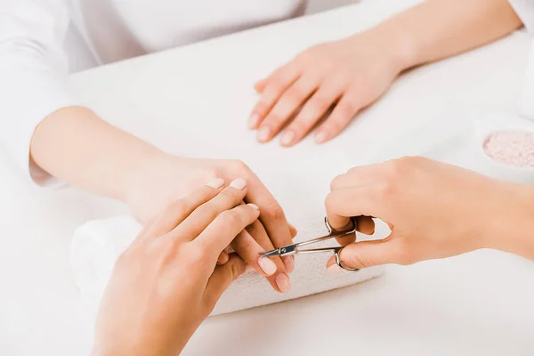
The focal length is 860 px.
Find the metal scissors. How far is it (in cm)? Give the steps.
Position in the image: (331, 249)
Endpoints: (262, 255), (355, 231)
Apparent span = √((355 - 262)² + (255 - 231)²) = 96 px
Actual span ≈ 8.9 cm
Depth = focal length × actual span / apparent span = 860 × 8.9 / 96 = 79.7 cm
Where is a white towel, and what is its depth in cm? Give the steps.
Position in the image: (250, 288)
Endpoints: (74, 270), (384, 232)
Apparent span = √((384 - 74)² + (270 - 232)²) = 312 px
Actual span ≈ 30.0 cm
Depth = focal length × actual span / apparent span = 860 × 30.0 / 312 = 82.7 cm
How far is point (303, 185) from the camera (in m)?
0.866
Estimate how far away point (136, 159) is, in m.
0.924
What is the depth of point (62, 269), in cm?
86.5
